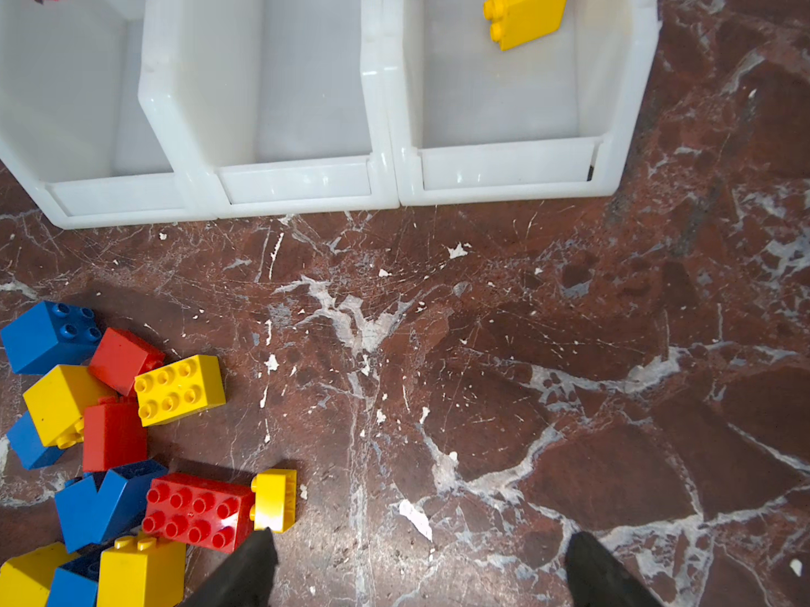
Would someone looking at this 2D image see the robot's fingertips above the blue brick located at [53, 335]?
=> no
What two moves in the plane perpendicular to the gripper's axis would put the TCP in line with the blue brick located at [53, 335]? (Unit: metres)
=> left by 0.237; down by 0.025
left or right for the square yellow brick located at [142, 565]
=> left
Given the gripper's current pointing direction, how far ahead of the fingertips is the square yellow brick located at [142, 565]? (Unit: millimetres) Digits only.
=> 79
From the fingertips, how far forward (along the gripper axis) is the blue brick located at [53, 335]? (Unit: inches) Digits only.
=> 6.4
